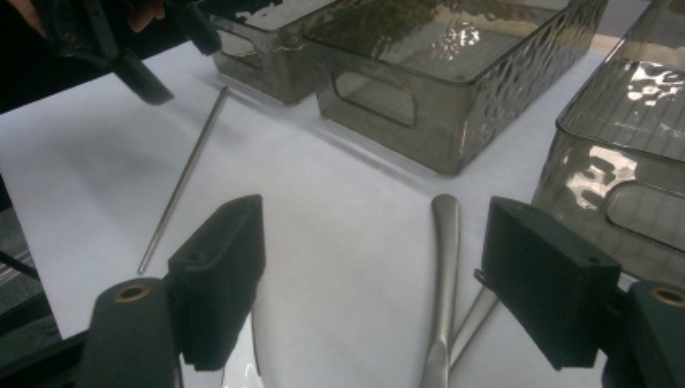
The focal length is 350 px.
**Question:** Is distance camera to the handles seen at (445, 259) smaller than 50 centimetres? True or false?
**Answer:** true

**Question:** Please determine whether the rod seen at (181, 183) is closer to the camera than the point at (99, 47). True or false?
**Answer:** false

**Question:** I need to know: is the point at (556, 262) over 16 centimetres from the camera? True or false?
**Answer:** false

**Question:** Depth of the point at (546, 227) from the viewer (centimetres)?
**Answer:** 8.1

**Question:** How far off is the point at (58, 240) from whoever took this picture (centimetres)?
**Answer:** 26.6

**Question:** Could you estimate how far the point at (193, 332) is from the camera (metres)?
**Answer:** 0.069

